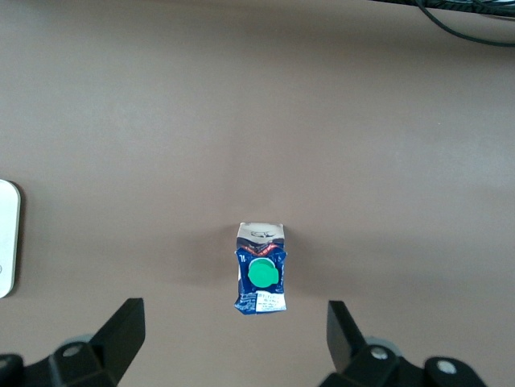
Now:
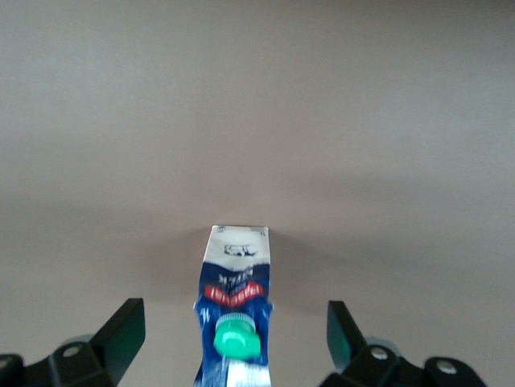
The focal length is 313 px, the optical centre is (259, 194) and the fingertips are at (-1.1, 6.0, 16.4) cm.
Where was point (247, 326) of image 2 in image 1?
[270, 264]
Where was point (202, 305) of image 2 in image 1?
[240, 252]
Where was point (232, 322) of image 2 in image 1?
[259, 262]
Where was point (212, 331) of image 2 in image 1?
[246, 268]
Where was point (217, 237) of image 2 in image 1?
[245, 227]
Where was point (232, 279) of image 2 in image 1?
[257, 247]
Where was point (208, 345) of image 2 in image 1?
[244, 276]
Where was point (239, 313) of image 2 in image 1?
[264, 258]
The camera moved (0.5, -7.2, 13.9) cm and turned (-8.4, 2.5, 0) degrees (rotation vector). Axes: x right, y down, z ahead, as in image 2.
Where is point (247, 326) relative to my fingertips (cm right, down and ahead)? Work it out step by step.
In image 1: (270, 264)
Lens distortion: small
With the camera's turn undone = (270, 264) rotated by (8.4, -2.5, 0) degrees = (256, 217)
Parallax in y = 217 - 326 = -109 px
Pixels from centre = 217 - 194 = 23 px
Depth = (focal length * move down - pixels from centre * move ahead) / parallax = (313 * (-7.2) - 23 * 13.9) / (-109) = (-2253.6 - 319.7) / (-109) = -2573.3 / (-109) = 23.6 cm
Right of the camera = (x - centre x) * depth / focal length = (247 - 259) * 23.6 / 313 = -0.9 cm
Down from the camera = (y - centre y) * depth / focal length = (326 - 194) * 23.6 / 313 = 10.0 cm
Offset = (right, down, depth) - fingertips = (-0.9, 10.0, 23.6) - (-1.1, 6.0, 16.4) = (0.2, 4.0, 7.2) cm
Between the fingers? no
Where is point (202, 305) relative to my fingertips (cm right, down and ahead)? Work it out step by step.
In image 1: (240, 252)
Lens distortion: small
With the camera's turn undone = (240, 252) rotated by (8.4, -2.5, 0) degrees = (227, 206)
Parallax in y = 206 - 305 = -99 px
Pixels from centre = 206 - 194 = 12 px
Depth = (focal length * move down - pixels from centre * move ahead) / parallax = (313 * (-7.2) - 12 * 13.9) / (-99) = (-2253.6 - 166.8) / (-99) = -2420.4 / (-99) = 24.4 cm
Right of the camera = (x - centre x) * depth / focal length = (202 - 259) * 24.4 / 313 = -4.4 cm
Down from the camera = (y - centre y) * depth / focal length = (305 - 194) * 24.4 / 313 = 8.7 cm
Offset = (right, down, depth) - fingertips = (-4.4, 8.7, 24.4) - (-1.1, 6.0, 16.4) = (-3.3, 2.7, 8.0) cm
Between the fingers? no
